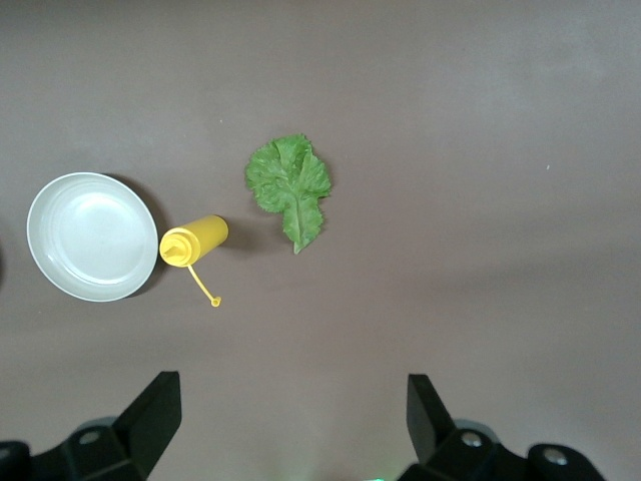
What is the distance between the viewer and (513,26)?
1.701 ft

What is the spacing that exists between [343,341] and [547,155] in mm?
412

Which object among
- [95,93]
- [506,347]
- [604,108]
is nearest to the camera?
[604,108]

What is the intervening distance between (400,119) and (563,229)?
0.292 metres

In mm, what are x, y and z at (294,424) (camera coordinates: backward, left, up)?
(-668, 48, -316)

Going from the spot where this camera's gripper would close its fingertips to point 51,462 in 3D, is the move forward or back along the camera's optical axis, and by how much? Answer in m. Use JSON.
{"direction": "back", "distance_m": 0.062}

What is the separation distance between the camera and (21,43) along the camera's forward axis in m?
0.558

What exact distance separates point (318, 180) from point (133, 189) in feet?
0.954

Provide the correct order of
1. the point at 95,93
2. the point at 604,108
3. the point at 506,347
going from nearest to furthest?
the point at 604,108 → the point at 95,93 → the point at 506,347

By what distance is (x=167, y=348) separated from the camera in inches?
25.74

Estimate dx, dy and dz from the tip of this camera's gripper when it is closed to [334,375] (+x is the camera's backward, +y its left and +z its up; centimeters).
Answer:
(-47.9, -2.9, -16.1)

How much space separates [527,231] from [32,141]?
76.3cm

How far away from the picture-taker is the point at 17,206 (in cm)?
61.4

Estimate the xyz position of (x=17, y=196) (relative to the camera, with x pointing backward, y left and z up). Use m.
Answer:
(-0.610, 0.485, 0.071)

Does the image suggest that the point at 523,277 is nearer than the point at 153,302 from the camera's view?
Yes

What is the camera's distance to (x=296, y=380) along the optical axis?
64.9 cm

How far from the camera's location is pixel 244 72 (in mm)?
552

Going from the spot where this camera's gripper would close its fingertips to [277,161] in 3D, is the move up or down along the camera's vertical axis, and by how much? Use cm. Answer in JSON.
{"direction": "up", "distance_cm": 17.7}

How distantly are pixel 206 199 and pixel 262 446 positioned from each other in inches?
17.36

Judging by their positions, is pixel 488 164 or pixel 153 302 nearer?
pixel 488 164

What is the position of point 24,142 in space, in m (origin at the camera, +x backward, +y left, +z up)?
(-0.591, 0.459, 0.152)

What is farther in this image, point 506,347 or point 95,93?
point 506,347

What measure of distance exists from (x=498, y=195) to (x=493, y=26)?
23.0 centimetres

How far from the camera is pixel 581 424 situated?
633mm

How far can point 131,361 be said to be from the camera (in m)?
0.664

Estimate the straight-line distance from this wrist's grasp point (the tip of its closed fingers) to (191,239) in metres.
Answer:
0.345

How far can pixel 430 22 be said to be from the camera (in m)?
0.523
